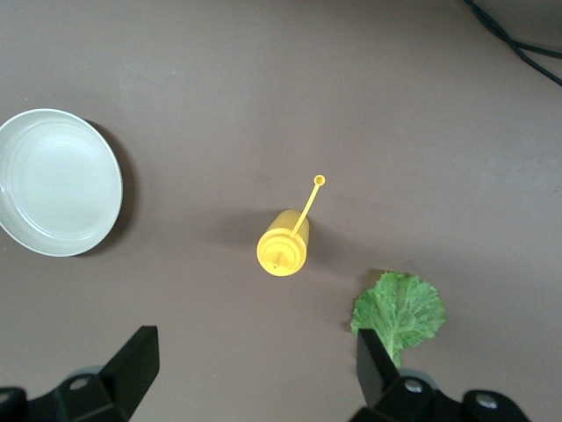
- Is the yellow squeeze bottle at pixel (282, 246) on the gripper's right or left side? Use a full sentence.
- Aligning the TCP with the yellow squeeze bottle at pixel (282, 246) requires a shift to the right.
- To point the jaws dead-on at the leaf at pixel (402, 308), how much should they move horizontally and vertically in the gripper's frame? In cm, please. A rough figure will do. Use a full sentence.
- The in-plane displacement from the gripper axis to the leaf at pixel (402, 308) amounts to 17 cm right and 10 cm down.
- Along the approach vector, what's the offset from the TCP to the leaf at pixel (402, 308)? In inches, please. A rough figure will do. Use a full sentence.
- Depth-wise, along the approach, the leaf at pixel (402, 308) lies in front of the fingers by 11 in.
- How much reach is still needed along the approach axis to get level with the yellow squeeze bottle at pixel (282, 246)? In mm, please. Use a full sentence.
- The approach-axis offset between the TCP and the yellow squeeze bottle at pixel (282, 246) is 148 mm.
